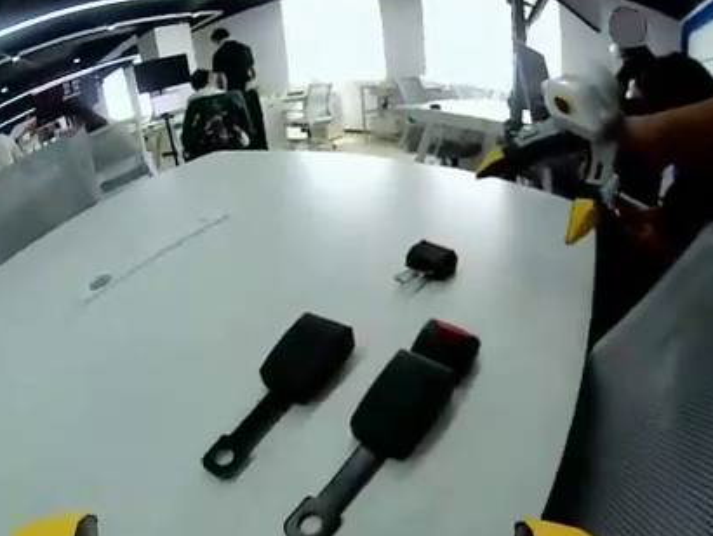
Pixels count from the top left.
**Question:** Which has the larger depth value, the point at x=360, y=129 or the point at x=578, y=213?
A. the point at x=578, y=213 B. the point at x=360, y=129
**Answer:** B.

**Question:** How far is the point at x=115, y=437 located from the point at x=360, y=129?
A. 220 centimeters B. 960 centimeters C. 459 centimeters
**Answer:** C.

**Question:** Given the point at x=501, y=368 and the point at x=115, y=437, return the one closer to the camera.
A. the point at x=501, y=368 B. the point at x=115, y=437
**Answer:** B.

**Question:** How far away does the point at x=439, y=509 sit from the point where this was shot?
A. 41 centimeters B. 19 centimeters
**Answer:** B.

